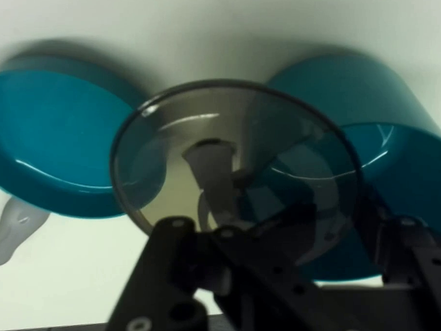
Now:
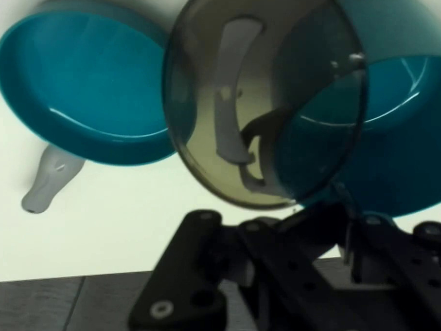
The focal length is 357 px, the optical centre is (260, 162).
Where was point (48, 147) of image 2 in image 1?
[11, 200]
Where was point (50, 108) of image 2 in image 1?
[16, 159]
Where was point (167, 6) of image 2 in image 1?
[139, 64]
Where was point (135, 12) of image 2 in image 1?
[106, 69]
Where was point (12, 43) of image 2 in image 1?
out of view
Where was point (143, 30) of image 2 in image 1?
[112, 88]
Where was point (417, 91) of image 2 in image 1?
[386, 149]
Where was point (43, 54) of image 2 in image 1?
[10, 107]
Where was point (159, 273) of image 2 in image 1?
on the gripper
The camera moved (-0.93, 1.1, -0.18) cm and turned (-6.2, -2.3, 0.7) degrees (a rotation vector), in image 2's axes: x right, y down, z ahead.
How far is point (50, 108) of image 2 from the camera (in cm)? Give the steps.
In image 1: (16, 159)
Lens distortion: small
Corrected for the turn = (16, 159) rotated by (6.2, 2.3, -0.7) degrees = (35, 124)
Disparity in y = 124 - 108 = 16 px
Pixels from centre = 124 - 162 = -38 px
Depth = (focal length * move down - pixels from centre * move ahead) / disparity = (357 * 1.1 - (-38) * (-0.18)) / 16 = (392.7 - 6.84) / 16 = 385.86 / 16 = 24.1 cm
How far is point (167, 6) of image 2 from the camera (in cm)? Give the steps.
In image 1: (139, 64)
Lens distortion: small
Corrected for the turn = (139, 64) rotated by (6.2, 2.3, -0.7) degrees = (149, 24)
Disparity in x = 149 - 167 = -18 px
Pixels from centre = 149 - 260 = -111 px
Depth = (focal length * move right - pixels from centre * move ahead) / disparity = (357 * (-0.93) - (-111) * (-0.18)) / (-18) = (-332.01 - 19.98) / (-18) = -351.99 / (-18) = 19.6 cm
